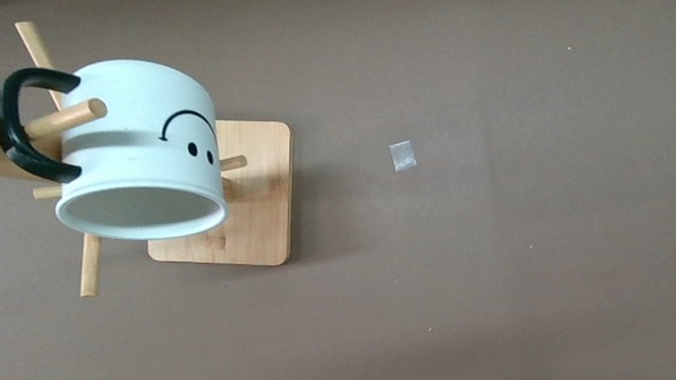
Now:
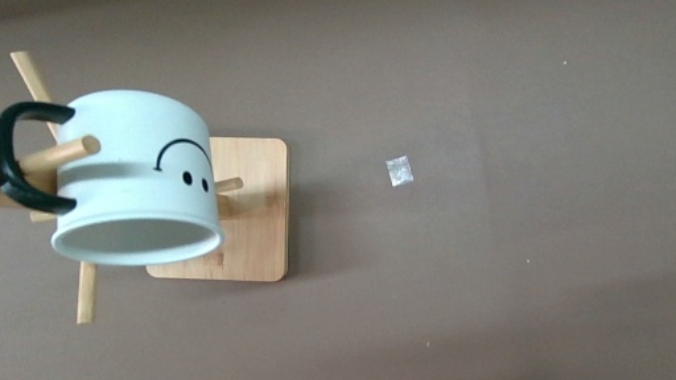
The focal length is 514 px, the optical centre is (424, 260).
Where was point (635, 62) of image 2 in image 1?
[640, 48]
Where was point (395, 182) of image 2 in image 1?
[398, 167]
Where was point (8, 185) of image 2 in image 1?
[13, 150]
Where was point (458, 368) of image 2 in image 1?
[460, 354]
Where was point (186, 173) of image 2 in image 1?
[192, 144]
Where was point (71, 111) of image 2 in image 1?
[77, 79]
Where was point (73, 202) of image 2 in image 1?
[78, 170]
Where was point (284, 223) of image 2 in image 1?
[287, 207]
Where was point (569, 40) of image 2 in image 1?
[574, 25]
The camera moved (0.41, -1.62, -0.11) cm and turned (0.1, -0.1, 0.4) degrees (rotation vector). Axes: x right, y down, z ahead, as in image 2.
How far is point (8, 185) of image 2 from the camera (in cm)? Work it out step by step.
In image 1: (13, 150)
Lens distortion: small
Without the rotation = (13, 150) rotated by (-0.1, 0.1, -0.4) degrees = (14, 154)
Disparity in y = 154 - 185 = -31 px
Pixels from centre = 154 - 260 = -106 px
Depth = (focal length * move down - pixels from centre * move ahead) / disparity = (514 * (-1.62) - (-106) * (-0.11)) / (-31) = (-832.68 - 11.66) / (-31) = -844.34 / (-31) = 27.2 cm
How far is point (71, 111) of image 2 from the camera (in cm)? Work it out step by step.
In image 1: (77, 79)
Lens distortion: small
Without the rotation = (77, 79) rotated by (-0.1, 0.1, -0.4) degrees = (77, 83)
Disparity in y = 83 - 111 = -28 px
Pixels from centre = 83 - 260 = -177 px
Depth = (focal length * move down - pixels from centre * move ahead) / disparity = (514 * (-1.62) - (-177) * (-0.11)) / (-28) = (-832.68 - 19.47) / (-28) = -852.15 / (-28) = 30.4 cm
